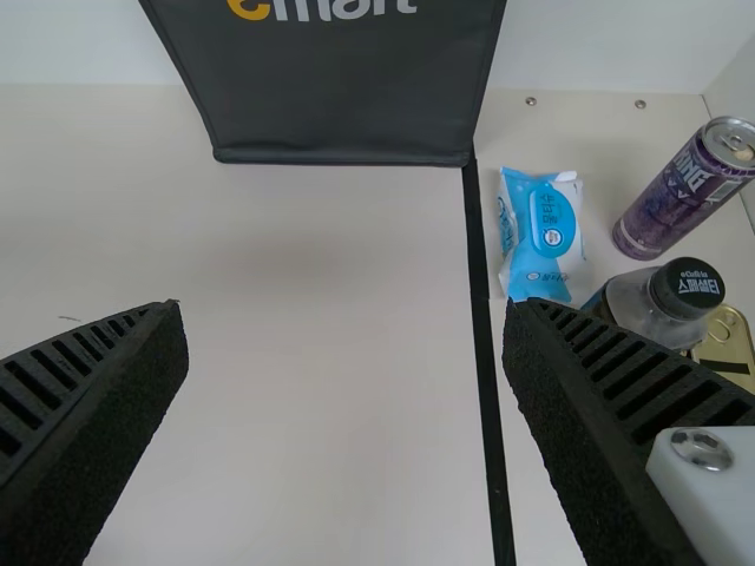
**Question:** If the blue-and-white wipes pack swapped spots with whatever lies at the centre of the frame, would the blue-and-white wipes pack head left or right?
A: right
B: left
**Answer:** B

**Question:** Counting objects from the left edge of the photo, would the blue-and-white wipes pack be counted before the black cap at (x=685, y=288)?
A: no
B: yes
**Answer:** B

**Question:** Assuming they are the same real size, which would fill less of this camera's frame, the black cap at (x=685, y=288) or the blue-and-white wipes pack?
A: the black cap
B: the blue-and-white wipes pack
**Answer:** B

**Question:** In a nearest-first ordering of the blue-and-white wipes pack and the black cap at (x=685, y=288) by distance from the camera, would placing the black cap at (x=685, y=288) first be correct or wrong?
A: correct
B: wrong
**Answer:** A

